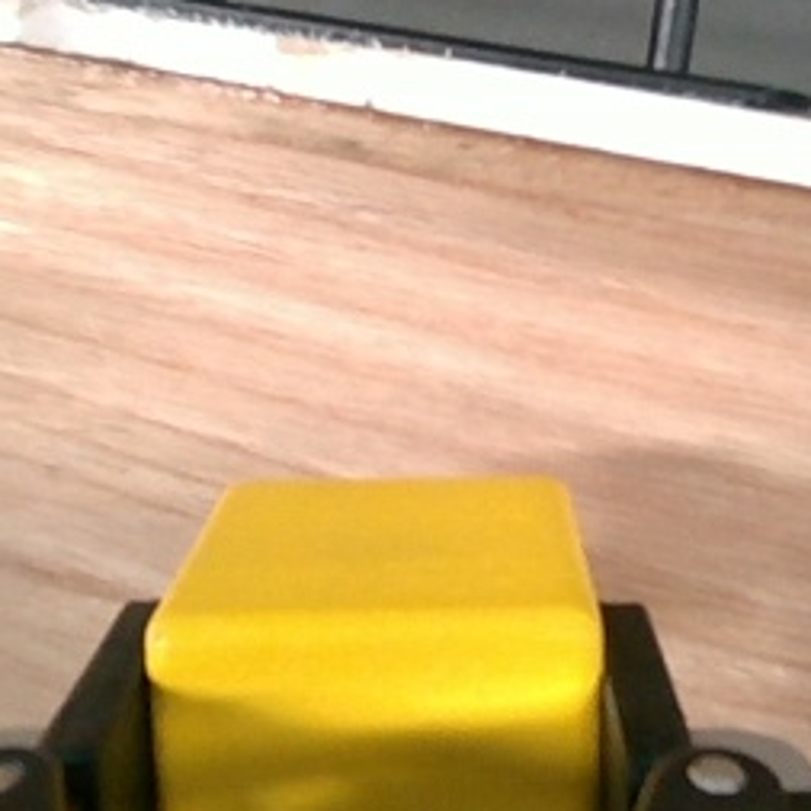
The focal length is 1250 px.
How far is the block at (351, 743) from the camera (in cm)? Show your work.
True span ≈ 4.8 cm
Opposite edges: (155, 743), (597, 743)
Span in pixels = 597 − 155 = 442 px
Distance from the camera = focal length × true span / span in pixels = 1250 × 4.8 / 442 = 13.6 cm
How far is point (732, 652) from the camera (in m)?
0.24
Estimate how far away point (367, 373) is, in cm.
24.9
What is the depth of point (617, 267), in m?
0.24
